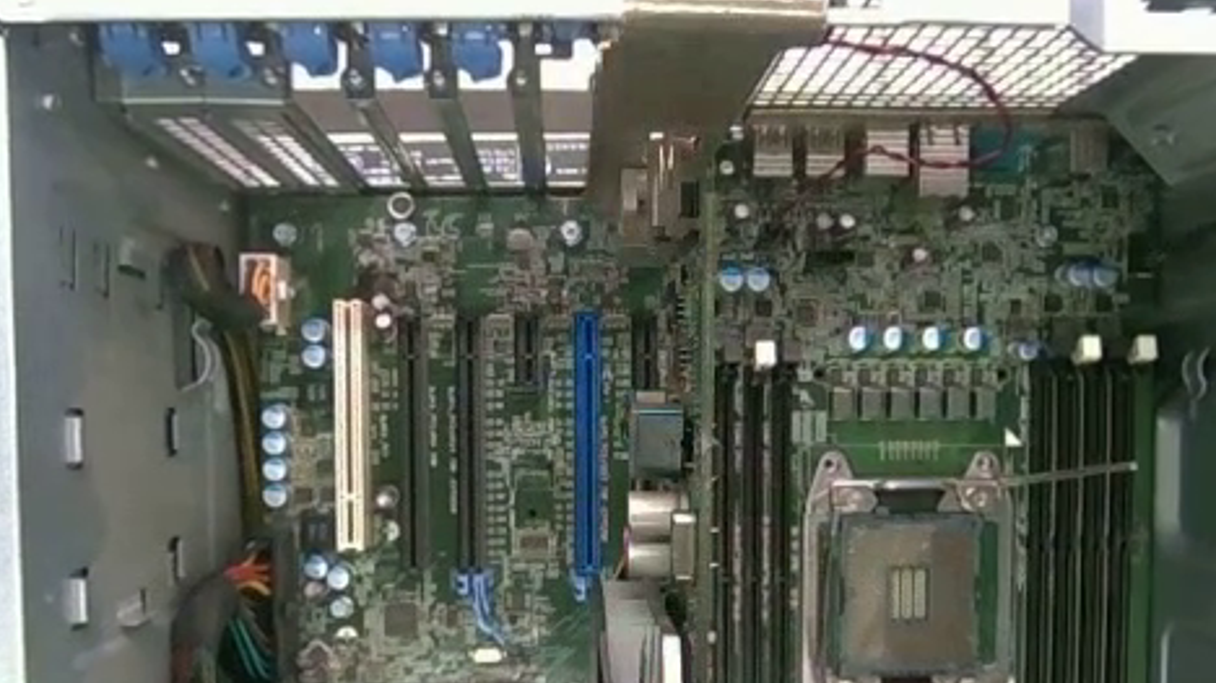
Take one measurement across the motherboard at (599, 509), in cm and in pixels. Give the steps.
Actual span ≈ 31.5 cm
Opposite edges: (265, 505), (1146, 518)
Span in pixels = √((1146 − 265)² + (518 − 505)²) = 881 px
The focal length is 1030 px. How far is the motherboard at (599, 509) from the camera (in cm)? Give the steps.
Distance = focal length × actual span ÷ span in pixels = 1030 × 31.5 ÷ 881 = 36.8 cm
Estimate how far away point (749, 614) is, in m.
0.367
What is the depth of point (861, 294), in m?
0.364
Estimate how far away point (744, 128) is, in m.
0.342
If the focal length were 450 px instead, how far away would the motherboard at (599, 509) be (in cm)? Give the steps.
Distance = focal length × actual span ÷ span in pixels = 450 × 31.5 ÷ 881 = 16.1 cm
